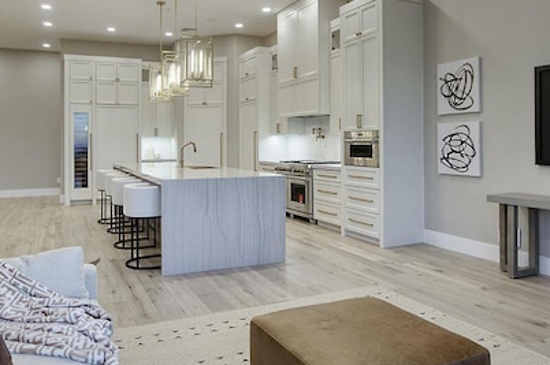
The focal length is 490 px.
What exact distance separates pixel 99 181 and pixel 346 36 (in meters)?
4.21

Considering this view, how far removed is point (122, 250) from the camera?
17.7 feet

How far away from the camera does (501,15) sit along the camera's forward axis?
4.41 metres

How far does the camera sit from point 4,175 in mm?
10842

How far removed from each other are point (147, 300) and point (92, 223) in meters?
3.91

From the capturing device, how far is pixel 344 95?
593 centimetres

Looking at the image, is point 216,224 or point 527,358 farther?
point 216,224

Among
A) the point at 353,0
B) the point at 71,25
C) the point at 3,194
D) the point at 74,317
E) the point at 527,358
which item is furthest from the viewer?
the point at 3,194

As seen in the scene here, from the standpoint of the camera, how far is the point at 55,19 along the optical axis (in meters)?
8.17

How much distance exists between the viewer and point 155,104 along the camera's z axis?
1005 centimetres

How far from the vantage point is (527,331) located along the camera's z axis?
2.99 m

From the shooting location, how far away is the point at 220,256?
4561 mm

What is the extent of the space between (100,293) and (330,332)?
7.97ft

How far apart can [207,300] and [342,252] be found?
190 cm

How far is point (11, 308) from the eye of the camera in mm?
2052

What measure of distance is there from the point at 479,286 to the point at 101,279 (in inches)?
123

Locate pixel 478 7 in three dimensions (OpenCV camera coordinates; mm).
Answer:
(2014, -1735, 4650)

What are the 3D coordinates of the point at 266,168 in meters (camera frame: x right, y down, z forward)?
(-0.14, -0.24, 8.14)

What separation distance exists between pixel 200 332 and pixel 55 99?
9.59 m

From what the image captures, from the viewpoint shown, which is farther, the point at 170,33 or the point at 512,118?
the point at 170,33

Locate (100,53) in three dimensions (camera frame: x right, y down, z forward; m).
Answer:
(-3.53, -2.62, 9.93)

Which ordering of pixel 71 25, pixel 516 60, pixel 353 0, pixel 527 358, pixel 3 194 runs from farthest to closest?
pixel 3 194, pixel 71 25, pixel 353 0, pixel 516 60, pixel 527 358
